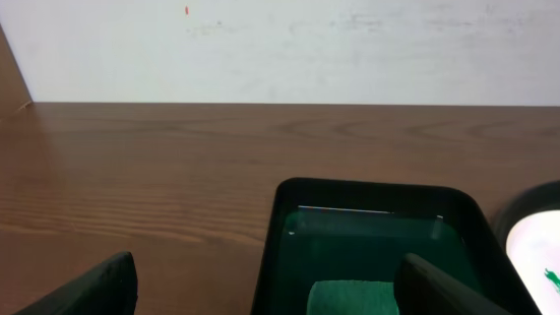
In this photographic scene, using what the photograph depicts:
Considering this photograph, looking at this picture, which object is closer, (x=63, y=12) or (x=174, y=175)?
(x=174, y=175)

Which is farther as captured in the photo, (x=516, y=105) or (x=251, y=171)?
(x=516, y=105)

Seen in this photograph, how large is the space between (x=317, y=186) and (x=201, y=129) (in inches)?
10.31

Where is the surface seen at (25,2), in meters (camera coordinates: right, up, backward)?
(-0.445, 0.271, -0.551)

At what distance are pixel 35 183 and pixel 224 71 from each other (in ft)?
1.110

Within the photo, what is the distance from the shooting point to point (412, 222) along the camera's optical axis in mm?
339

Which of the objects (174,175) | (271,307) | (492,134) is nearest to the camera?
(271,307)

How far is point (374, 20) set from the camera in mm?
528

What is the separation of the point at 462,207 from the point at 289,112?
334 mm

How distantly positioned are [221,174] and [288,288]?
0.622ft

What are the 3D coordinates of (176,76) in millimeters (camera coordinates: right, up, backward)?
(-193, 150, -602)

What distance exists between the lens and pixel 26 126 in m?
0.554

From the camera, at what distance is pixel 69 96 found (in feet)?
2.098

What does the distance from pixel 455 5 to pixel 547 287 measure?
41.8cm

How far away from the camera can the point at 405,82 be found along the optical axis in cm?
57.7

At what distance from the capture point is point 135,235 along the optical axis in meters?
0.332

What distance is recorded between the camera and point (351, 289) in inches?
9.40

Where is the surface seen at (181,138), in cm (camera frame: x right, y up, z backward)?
(-15.3, 2.9, -50.5)

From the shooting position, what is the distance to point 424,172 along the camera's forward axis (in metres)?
0.421

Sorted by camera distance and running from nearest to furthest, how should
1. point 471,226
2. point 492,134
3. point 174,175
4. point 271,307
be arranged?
1. point 271,307
2. point 471,226
3. point 174,175
4. point 492,134

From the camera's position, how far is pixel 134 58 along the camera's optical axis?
58.9cm

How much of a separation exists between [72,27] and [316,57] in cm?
43.7

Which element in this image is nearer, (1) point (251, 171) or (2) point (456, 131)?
(1) point (251, 171)
